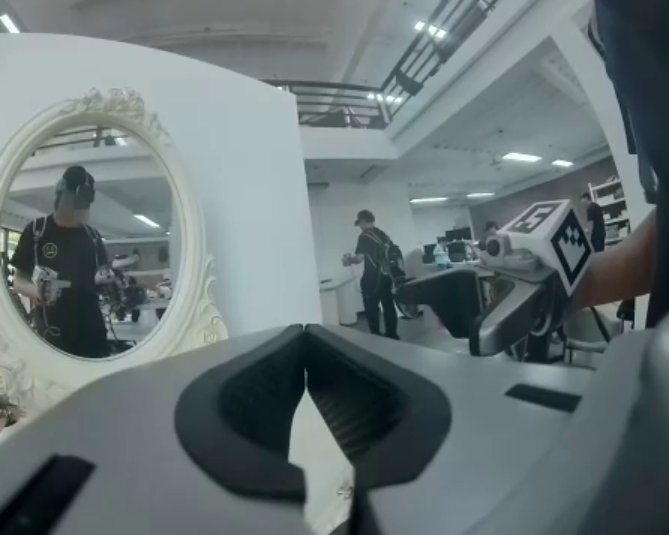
At what distance from the camera does the spot at pixel x=459, y=316 appear? I need it in inches. Tell me briefly.
Answer: Somewhere near 10.0 inches.
Estimate the camera's range to the spot at pixel x=374, y=108. I need it in inches. Tell me briefly.
Answer: 125.5 inches from the camera.
How far do you reckon the spot at pixel x=374, y=108 is from the spot at pixel x=129, y=179? I need it in inches. Tell me briefly.
Answer: Somewhere around 152.1 inches.
Which one's nearer, the spot at pixel x=224, y=15 or the spot at pixel x=129, y=179? Tell me briefly.
Answer: Going with the spot at pixel x=129, y=179.
